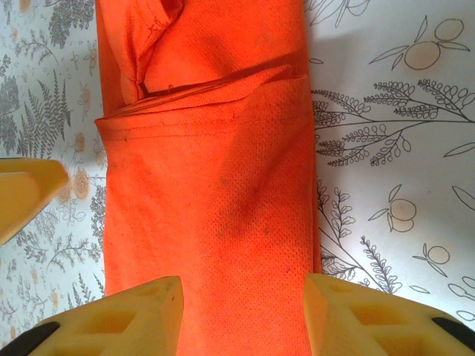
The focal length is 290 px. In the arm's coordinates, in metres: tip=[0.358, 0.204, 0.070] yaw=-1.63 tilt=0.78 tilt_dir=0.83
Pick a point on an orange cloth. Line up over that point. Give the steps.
Orange cloth: pixel (205, 126)
Going straight down, the gripper lands at: (293, 263)
Error right in the picture ~ -0.047 m
Error up in the picture ~ 0.063 m
Picture right, in the arm's axes = (cos(yaw), sin(yaw)) = (cos(-1.63), sin(-1.63)) = (-0.059, -0.998)
Picture up, in the arm's axes = (-sin(yaw), cos(yaw)) = (0.998, -0.059)
Move = error right * picture right + error up * picture up = -0.047 * (-0.059, -0.998) + 0.063 * (0.998, -0.059) = (0.066, 0.043) m
Goal = tip + move = (0.358, 0.204) + (0.066, 0.043) = (0.424, 0.247) m
Length of the move = sqrt(0.066**2 + 0.043**2) = 0.079 m
Lined up before moving (within 0.02 m)? 0.079 >= 0.02, so no
